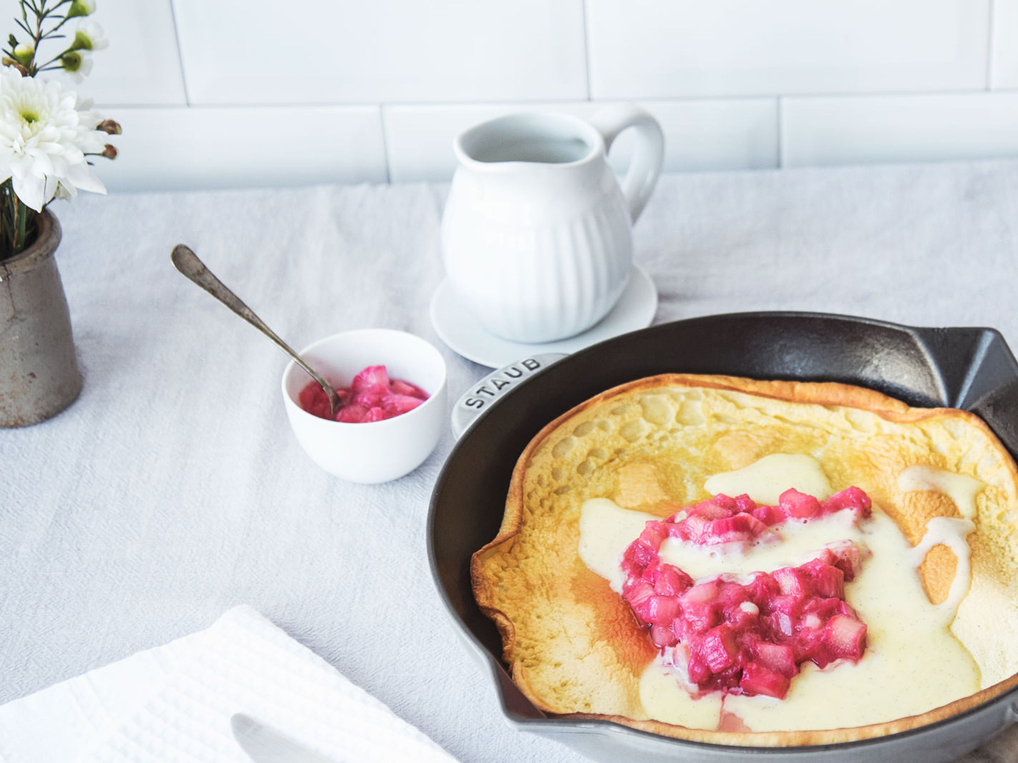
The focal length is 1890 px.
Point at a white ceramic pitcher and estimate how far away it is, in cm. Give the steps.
Pixel: (545, 218)
Opposite edges: (489, 329), (610, 106)
Size in the image = √((610 - 489)² + (329 - 106)²) = 254 px
Physical size ≈ 11.9 cm
Distance from the camera = focal length · physical size / size in the image = 1890 · 11.9 / 254 = 88.5 cm
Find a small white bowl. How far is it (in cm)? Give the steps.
Pixel: (369, 437)
Opposite edges: (306, 455), (437, 348)
Size in the image = √((437 - 306)² + (455 - 348)²) = 169 px
Physical size ≈ 7.5 cm
Distance from the camera = focal length · physical size / size in the image = 1890 · 7.5 / 169 = 83.9 cm
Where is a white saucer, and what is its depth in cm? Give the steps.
Pixel: (516, 351)
Opposite edges: (439, 336), (653, 313)
Size in the image = √((653 - 439)² + (336 - 313)²) = 215 px
Physical size ≈ 10.6 cm
Distance from the camera = focal length · physical size / size in the image = 1890 · 10.6 / 215 = 93.2 cm
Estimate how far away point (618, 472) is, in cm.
81.1
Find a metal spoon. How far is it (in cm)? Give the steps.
Pixel: (242, 311)
Opposite edges: (173, 249), (338, 401)
Size in the image = √((338 - 173)² + (401 - 249)²) = 224 px
Physical size ≈ 10.0 cm
Distance from the camera = focal length · physical size / size in the image = 1890 · 10.0 / 224 = 84.4 cm
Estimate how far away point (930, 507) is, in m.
0.781
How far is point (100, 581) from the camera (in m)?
0.803
